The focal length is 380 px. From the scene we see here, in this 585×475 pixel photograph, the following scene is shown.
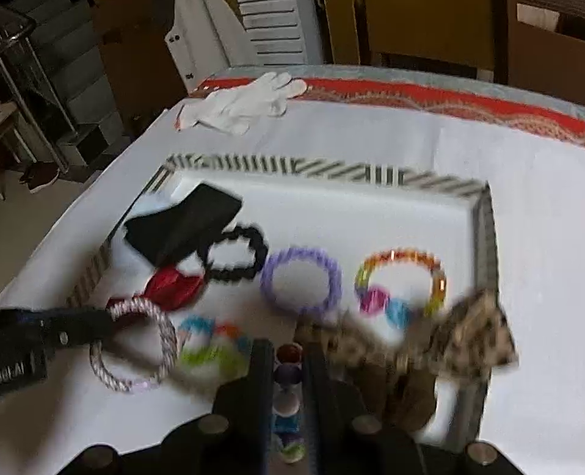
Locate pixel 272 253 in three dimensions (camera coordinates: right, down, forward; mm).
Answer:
(-17, 14, 325)

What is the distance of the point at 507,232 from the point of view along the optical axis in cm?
30.0

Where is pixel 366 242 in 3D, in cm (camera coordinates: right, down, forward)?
(6.3, 0.4, 31.6)

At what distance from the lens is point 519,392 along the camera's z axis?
210 millimetres

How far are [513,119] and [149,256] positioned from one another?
457 millimetres

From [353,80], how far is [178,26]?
658 millimetres

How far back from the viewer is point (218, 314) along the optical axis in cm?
29.4

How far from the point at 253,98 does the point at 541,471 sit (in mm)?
540

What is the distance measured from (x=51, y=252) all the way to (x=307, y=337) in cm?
34.7

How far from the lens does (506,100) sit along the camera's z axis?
0.439 meters

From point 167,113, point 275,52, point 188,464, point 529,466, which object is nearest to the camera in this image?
point 188,464

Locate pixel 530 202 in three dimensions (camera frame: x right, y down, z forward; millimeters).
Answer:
(238, -38, 318)

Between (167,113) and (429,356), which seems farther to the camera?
(167,113)

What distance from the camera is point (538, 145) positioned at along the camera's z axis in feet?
1.219

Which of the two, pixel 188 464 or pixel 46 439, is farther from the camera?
pixel 46 439

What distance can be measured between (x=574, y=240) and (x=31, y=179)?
9.043 ft

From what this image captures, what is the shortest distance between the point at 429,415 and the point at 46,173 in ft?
8.492

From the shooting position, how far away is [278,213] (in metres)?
0.356

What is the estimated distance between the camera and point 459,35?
75.7 cm

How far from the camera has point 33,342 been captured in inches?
4.83

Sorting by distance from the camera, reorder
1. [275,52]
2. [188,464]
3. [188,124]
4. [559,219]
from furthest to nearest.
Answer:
[275,52] → [188,124] → [559,219] → [188,464]

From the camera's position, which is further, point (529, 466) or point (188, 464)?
point (529, 466)

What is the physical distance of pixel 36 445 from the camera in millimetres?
231
